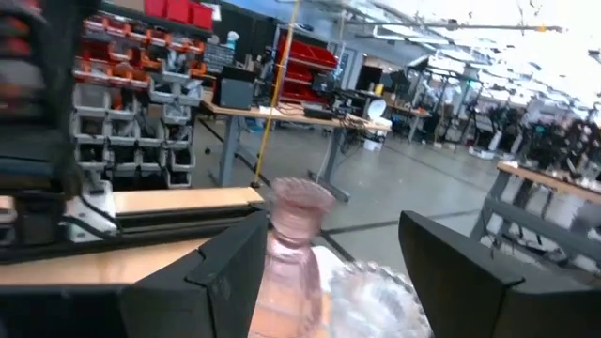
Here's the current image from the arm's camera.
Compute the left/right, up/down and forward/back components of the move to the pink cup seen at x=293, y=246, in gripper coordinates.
1.6 centimetres left, 5.6 centimetres down and 6.6 centimetres forward
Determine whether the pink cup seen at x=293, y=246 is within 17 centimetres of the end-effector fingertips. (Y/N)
Y
